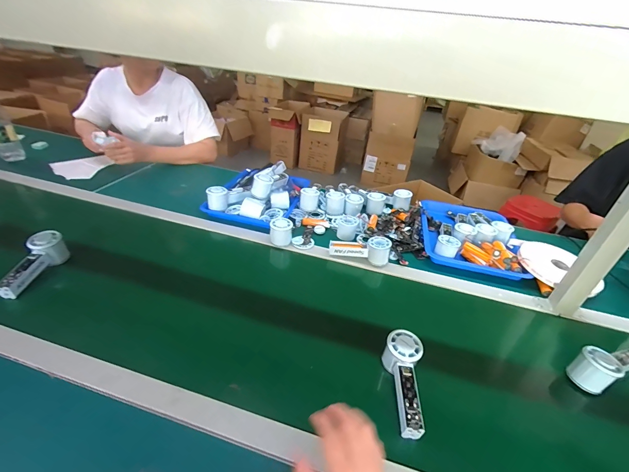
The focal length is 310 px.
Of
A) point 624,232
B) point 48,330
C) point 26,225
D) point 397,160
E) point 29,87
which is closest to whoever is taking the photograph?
point 624,232

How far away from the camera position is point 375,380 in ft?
1.832

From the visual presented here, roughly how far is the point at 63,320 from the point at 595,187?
159.6 cm

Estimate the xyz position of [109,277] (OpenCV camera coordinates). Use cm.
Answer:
(-46.3, 9.3, 68.8)

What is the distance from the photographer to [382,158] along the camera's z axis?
9.016 feet

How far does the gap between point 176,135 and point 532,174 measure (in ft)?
8.163

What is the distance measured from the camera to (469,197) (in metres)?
2.538

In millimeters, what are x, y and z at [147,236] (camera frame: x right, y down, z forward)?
(-662, 1, 1209)

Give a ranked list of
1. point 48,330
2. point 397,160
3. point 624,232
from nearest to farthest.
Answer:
point 624,232
point 48,330
point 397,160

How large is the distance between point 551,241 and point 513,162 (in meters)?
1.830

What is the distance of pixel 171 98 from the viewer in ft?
3.713

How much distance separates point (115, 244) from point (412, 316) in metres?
1.089

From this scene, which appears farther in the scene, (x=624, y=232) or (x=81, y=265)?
(x=81, y=265)

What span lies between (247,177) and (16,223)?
66.2 cm

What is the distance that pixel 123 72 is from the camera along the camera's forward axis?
1.146 m

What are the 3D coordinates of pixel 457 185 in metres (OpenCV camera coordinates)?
(1.242, -0.441, 2.651)

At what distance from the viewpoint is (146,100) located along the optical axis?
112.1cm

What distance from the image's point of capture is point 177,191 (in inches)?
39.39

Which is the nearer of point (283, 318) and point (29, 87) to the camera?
point (283, 318)

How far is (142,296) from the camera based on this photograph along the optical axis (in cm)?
73.4

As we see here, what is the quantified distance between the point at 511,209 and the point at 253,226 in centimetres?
182.2

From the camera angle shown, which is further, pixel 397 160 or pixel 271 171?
pixel 397 160

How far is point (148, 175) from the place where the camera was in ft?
3.414
